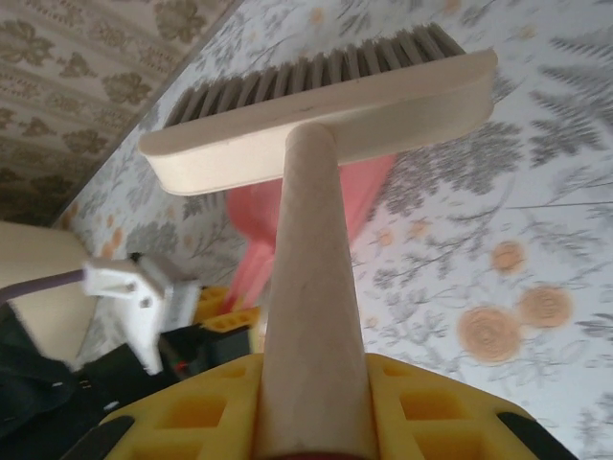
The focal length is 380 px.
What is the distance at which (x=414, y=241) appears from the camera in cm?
30.0

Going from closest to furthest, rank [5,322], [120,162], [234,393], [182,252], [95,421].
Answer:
[234,393] < [5,322] < [95,421] < [182,252] < [120,162]

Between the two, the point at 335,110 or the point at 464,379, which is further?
the point at 464,379

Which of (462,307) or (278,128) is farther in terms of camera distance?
(462,307)

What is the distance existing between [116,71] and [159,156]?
476 mm

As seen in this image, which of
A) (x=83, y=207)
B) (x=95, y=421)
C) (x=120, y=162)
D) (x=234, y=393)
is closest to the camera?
(x=234, y=393)

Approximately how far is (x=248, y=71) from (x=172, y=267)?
283mm

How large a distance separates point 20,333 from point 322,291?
0.208 m

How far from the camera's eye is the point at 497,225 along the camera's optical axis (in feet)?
0.867

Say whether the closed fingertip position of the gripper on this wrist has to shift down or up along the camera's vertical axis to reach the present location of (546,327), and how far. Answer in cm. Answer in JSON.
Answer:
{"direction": "down", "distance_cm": 2.8}

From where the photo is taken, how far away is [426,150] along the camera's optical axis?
300 millimetres

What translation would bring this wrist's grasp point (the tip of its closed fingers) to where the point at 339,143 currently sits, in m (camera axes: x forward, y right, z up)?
(0.057, 0.011, 0.070)

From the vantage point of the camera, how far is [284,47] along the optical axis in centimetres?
40.6

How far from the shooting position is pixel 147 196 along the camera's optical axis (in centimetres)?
53.8

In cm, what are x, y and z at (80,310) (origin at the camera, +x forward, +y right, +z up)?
(57.8, -35.6, -12.7)

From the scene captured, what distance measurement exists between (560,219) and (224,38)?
0.426 m

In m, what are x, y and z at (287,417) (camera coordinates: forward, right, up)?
(0.067, -0.004, -0.034)

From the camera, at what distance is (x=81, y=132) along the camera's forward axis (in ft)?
2.013

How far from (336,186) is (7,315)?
0.666 feet

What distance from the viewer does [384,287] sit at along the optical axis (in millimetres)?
310

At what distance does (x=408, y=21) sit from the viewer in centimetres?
32.1

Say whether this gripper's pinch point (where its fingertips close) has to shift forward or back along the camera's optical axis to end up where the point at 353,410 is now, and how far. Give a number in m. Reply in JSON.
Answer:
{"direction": "back", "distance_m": 0.025}

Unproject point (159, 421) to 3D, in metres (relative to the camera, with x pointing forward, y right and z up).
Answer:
(0.068, -0.028, -0.035)

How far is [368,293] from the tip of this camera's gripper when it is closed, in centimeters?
23.1

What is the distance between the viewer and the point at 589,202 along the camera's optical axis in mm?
234

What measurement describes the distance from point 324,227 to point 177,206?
432 millimetres

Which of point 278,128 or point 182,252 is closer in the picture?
point 278,128
